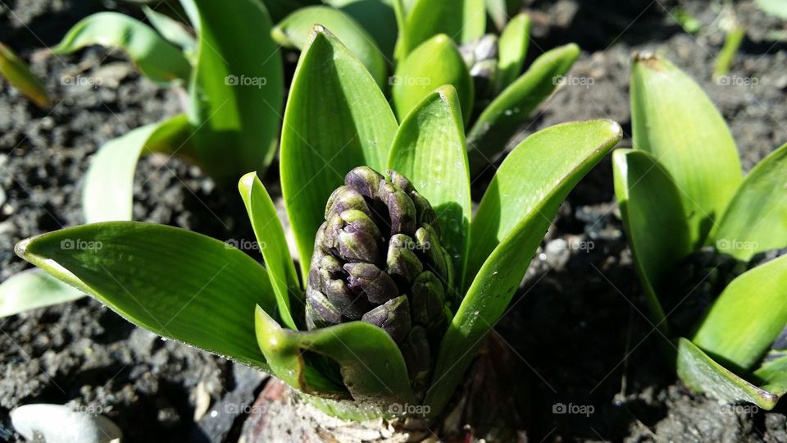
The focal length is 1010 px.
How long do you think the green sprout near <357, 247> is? Approx. 13.3 cm.
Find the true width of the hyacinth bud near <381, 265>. Approx. 2.9 cm.
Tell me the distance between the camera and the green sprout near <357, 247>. Approx. 20.5 cm.
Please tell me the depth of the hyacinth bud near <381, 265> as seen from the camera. Approx. 21.1 cm.
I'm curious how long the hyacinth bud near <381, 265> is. Approx. 4.6 cm.
